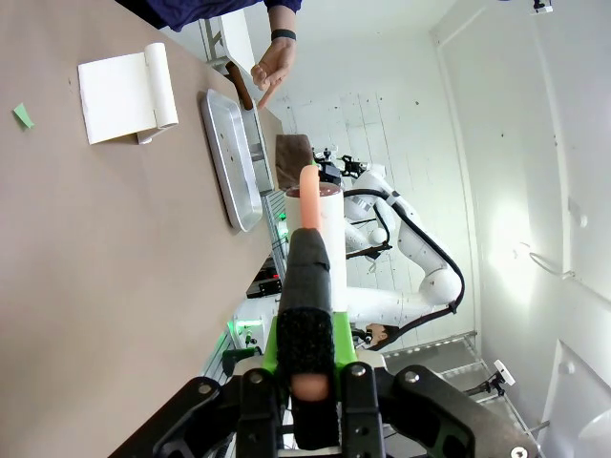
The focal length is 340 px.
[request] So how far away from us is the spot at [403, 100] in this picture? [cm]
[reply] Looks like 371.6 centimetres.
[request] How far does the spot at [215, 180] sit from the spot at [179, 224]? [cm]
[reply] Best guess: 24.5 centimetres.
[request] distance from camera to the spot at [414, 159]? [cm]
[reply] 387.3 centimetres or so.
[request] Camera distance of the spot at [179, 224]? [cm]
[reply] Around 53.8 centimetres.
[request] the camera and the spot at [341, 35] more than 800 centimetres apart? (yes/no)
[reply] No.
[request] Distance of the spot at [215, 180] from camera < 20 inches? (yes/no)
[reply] No.
